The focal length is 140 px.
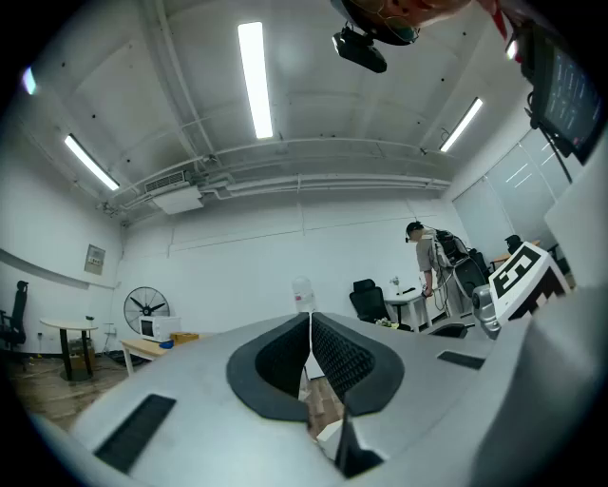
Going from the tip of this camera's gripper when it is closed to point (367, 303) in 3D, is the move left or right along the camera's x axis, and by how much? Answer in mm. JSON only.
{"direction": "right", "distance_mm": 839}

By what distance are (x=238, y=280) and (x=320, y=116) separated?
301.2 centimetres

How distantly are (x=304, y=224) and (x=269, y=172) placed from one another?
1.19 metres

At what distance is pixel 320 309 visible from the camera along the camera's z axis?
1950mm

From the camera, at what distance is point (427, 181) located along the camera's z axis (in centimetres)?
240.1

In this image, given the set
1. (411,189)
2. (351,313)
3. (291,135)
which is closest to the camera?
(351,313)

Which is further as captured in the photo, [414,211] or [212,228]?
[414,211]

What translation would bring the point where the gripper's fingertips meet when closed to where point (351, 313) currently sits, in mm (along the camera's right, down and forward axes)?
(635, 992, 1841)

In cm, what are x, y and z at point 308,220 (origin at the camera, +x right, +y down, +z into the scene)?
(1.1, -39.6, 245.1)

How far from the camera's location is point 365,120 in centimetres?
192.1

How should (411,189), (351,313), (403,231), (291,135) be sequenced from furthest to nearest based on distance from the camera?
(411,189) > (403,231) > (291,135) > (351,313)

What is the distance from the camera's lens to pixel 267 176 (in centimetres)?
223.4

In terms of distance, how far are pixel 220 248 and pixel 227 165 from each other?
140.6cm

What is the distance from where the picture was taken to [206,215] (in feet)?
7.71

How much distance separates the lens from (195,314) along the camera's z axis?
173.7cm

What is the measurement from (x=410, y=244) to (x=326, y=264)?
1.76m

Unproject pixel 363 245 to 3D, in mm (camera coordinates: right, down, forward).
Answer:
(954, 49, 2357)

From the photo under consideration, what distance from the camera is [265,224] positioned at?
2.36m

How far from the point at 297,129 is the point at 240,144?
102.6cm

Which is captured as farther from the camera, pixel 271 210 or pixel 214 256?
pixel 271 210

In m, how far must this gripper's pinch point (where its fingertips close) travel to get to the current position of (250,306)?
2.15

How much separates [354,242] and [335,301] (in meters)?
1.04

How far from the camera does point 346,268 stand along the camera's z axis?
219.2cm

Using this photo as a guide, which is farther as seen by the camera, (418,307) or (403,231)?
(403,231)

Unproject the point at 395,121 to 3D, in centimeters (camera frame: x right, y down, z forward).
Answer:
(174.0, -241.2, 204.9)

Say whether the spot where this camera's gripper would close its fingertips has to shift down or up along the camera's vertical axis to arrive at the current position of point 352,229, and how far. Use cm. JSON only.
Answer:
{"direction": "up", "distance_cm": 28.8}

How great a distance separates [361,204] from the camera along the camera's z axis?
8.791ft
